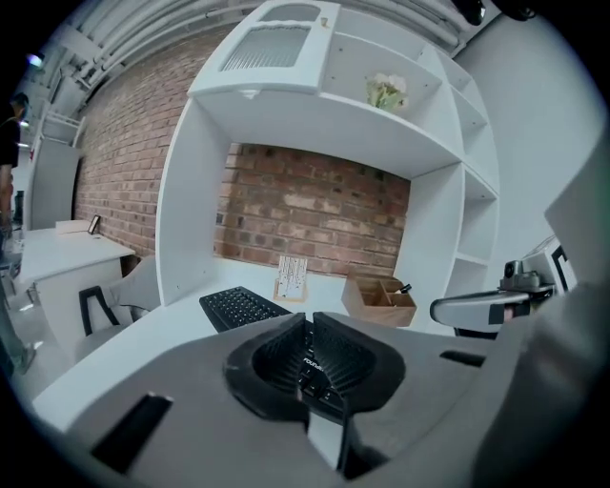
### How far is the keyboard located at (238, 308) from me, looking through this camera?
The camera is 323 millimeters from the keyboard located at (238, 308).

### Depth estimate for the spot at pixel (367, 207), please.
It's roughly 556 millimeters from the lens.

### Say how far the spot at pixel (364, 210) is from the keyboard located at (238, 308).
Around 557 millimeters, point to point.

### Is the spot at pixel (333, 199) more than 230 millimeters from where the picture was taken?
Yes

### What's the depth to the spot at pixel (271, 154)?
510 millimeters, roughly.

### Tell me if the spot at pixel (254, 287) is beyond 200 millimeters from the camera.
Yes

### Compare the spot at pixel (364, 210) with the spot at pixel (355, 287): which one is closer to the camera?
The spot at pixel (355, 287), it seems.

